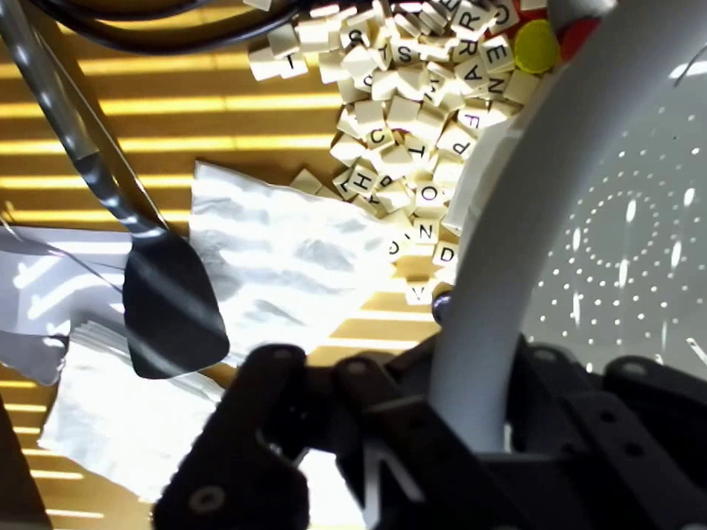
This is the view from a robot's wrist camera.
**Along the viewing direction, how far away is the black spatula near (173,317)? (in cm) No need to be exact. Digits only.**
44

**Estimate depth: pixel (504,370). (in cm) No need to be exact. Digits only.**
11

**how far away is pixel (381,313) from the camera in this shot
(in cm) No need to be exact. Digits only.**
44

